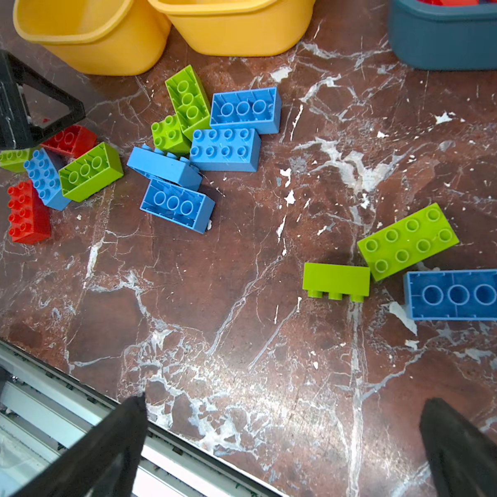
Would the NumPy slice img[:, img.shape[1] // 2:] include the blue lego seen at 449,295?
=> yes
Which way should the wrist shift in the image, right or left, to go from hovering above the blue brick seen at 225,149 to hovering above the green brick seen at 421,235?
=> right
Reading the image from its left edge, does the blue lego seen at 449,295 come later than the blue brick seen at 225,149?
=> yes
